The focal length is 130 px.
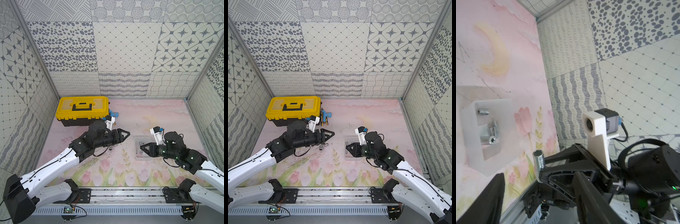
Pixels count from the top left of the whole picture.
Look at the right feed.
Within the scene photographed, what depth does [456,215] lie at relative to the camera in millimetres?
214

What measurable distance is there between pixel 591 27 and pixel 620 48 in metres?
0.171

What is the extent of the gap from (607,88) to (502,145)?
21.25 inches

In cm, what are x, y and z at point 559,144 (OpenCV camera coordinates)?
(-6.0, 18.9, 80.3)

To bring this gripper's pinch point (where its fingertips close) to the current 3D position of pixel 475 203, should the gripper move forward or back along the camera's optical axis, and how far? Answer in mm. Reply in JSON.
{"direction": "back", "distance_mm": 35}

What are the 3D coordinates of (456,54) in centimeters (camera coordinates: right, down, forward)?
(-26.6, -13.1, 24.7)

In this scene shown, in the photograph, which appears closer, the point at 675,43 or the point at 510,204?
the point at 510,204

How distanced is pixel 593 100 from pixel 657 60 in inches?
11.21

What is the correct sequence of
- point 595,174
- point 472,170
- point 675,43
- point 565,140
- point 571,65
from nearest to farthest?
point 595,174 → point 472,170 → point 675,43 → point 571,65 → point 565,140

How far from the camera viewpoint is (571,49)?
2.297ft

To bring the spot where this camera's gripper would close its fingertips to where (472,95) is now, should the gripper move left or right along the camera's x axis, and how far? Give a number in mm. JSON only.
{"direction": "left", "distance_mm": 220}

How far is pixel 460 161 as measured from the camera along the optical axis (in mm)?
232

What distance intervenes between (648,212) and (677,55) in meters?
0.555

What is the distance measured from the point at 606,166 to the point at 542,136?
382 mm

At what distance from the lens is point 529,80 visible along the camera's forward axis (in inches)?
20.70

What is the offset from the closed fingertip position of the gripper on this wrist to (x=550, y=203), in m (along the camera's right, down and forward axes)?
(-0.040, 0.235, 0.324)

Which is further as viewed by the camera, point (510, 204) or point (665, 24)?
point (665, 24)

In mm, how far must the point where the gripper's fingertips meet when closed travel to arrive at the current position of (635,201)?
253

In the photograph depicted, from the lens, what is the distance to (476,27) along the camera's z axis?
12.13 inches

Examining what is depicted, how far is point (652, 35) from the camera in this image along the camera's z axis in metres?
0.595

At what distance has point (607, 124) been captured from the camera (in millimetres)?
210

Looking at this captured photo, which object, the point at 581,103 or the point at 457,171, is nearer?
the point at 457,171

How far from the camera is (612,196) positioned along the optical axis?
204 mm

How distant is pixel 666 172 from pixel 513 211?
1.249ft

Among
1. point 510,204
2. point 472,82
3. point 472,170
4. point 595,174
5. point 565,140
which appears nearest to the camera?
point 595,174

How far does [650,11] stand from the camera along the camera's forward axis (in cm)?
58.6

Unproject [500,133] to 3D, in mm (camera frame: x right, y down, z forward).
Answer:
(-200, 62, 341)
